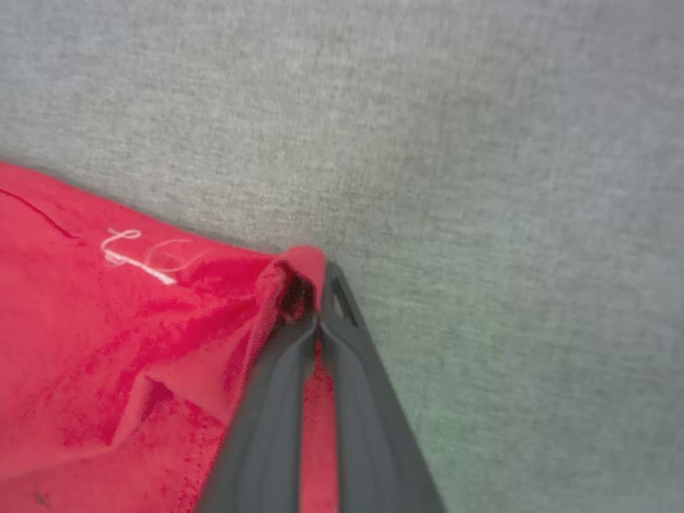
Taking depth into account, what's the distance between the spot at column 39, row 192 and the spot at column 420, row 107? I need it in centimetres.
Roughly 12.2 cm in a straight line.
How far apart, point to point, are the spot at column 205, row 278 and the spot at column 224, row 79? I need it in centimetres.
The distance is about 6.2 cm.
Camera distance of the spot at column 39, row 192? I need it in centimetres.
About 10.4 cm.
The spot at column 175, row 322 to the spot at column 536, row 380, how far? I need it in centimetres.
I get 10.9 cm.
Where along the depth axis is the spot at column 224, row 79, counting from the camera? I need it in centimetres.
Estimated at 10.4 cm.
